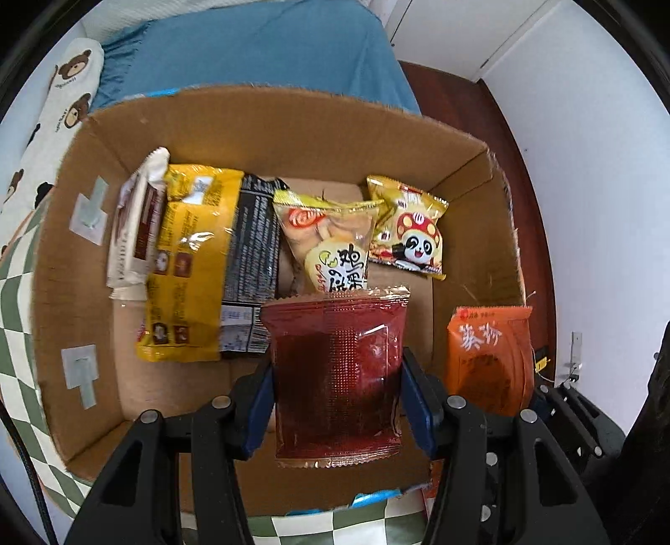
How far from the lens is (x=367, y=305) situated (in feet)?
0.336

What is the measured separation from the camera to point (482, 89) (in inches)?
54.50

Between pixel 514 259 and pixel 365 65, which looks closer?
pixel 514 259

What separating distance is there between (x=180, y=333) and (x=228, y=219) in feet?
0.302

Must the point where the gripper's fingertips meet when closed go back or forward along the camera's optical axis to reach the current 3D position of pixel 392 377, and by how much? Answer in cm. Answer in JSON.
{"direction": "back", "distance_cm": 2.9}

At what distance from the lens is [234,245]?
0.574 ft

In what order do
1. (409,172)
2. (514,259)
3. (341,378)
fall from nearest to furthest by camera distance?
(341,378)
(514,259)
(409,172)

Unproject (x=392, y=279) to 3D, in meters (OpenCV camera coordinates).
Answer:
(0.052, -0.005, 0.246)

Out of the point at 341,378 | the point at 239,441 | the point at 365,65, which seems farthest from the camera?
the point at 365,65

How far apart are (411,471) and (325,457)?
0.258 feet

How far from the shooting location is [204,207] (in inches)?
6.47

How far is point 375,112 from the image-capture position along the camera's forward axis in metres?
0.147

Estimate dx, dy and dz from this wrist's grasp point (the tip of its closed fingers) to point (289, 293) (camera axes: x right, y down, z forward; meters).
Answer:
(-0.039, -0.028, 0.074)

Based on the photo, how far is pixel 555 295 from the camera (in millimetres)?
1290

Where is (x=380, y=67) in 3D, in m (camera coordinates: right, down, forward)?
(0.142, -0.734, 0.632)

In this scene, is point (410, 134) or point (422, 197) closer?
point (410, 134)

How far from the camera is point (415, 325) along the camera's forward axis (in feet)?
0.812

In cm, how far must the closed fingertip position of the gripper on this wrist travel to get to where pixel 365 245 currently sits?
9.6

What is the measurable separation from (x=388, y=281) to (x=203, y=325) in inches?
6.63

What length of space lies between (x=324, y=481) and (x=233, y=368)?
0.118m

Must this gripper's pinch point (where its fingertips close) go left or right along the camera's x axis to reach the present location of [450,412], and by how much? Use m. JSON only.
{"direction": "right", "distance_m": 0.036}

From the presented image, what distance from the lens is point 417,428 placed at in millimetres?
78

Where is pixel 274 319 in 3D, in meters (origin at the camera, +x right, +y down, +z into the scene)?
(-0.027, 0.014, 0.104)

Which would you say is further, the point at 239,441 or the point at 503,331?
the point at 503,331

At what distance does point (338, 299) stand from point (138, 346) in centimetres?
16.4

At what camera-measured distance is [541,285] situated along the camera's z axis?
135.5cm

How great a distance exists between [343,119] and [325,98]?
0.078 ft
